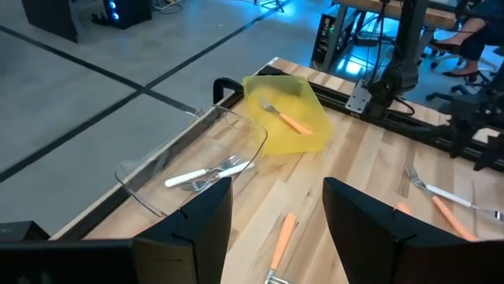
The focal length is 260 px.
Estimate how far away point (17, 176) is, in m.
1.482
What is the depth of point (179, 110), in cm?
201.9
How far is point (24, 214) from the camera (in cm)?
132.4
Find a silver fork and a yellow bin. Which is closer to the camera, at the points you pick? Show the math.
Silver fork: pixel (431, 188), depth ≈ 56.6 cm
Yellow bin: pixel (286, 91), depth ≈ 79.0 cm
Compare the depths: 56.6 < 79.0
Closer: silver fork
